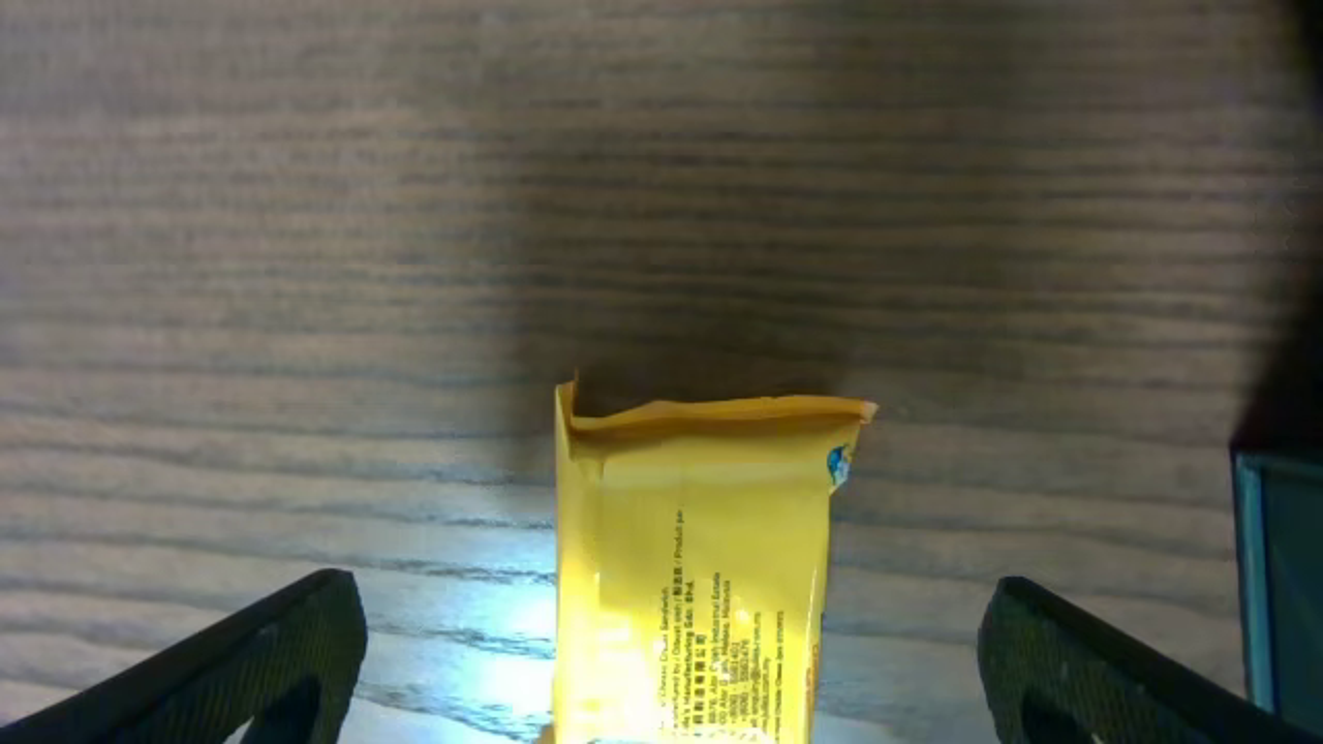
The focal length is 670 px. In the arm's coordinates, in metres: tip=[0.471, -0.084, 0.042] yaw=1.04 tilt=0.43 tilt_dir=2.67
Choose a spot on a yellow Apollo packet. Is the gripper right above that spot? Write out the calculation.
Yellow Apollo packet: at (695, 482)
Where the gripper would land: (664, 558)
Offset right in the image ≈ 0.006 m
Offset up in the image ≈ 0.014 m
Image right, in the arm's axes = (cos(yaw), sin(yaw)) = (cos(1.04), sin(1.04)) = (0.506, 0.862)
Image up, in the arm's axes = (-sin(yaw), cos(yaw)) = (-0.862, 0.506)
Move = offset right × image right + offset up × image up = 0.006 × (0.506, 0.862) + 0.014 × (-0.862, 0.506) = (-0.009, 0.012) m
Goal = tip + move = (0.471, -0.084) + (-0.009, 0.012) = (0.462, -0.072) m
Length of the move = √((-0.009)² + 0.012²) = 0.015 m
Lined up (within 0.02 m)? 0.015 < 0.02, so yes
